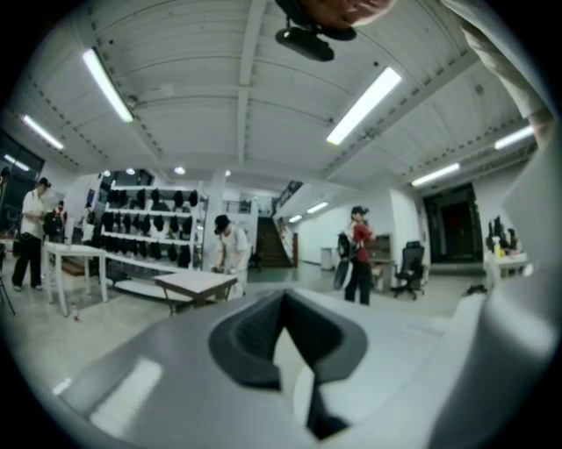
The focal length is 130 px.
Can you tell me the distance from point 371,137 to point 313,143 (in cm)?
102.6

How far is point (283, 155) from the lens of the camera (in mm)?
2530

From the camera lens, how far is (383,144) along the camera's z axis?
1.856m

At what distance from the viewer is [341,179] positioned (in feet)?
10.501

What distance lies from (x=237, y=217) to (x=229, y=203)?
127.6 centimetres

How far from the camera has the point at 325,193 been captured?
4290 mm

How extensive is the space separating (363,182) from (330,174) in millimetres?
1243

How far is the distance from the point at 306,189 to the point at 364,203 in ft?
5.707

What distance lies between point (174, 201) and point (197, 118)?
1334 millimetres

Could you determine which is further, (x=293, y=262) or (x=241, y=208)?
(x=241, y=208)

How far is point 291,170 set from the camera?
284.2cm

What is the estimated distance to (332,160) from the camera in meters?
2.616

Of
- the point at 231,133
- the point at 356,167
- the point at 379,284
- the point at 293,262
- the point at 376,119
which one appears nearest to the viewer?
the point at 376,119

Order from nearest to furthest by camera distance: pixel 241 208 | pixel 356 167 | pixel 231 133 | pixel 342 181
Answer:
pixel 231 133
pixel 356 167
pixel 342 181
pixel 241 208

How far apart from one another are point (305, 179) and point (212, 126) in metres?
2.152

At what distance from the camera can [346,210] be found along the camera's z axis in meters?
3.799

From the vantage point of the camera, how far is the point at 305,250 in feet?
16.591

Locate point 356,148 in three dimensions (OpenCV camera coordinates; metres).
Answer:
(1.335, -1.366, 2.004)

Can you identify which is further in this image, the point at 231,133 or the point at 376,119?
the point at 231,133

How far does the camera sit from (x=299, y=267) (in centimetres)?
424.2

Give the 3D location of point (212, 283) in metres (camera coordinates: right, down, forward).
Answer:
(-0.592, 0.513, 1.006)

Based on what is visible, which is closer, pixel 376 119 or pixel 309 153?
pixel 376 119

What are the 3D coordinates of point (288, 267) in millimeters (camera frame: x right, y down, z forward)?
(219, 1444, 4223)
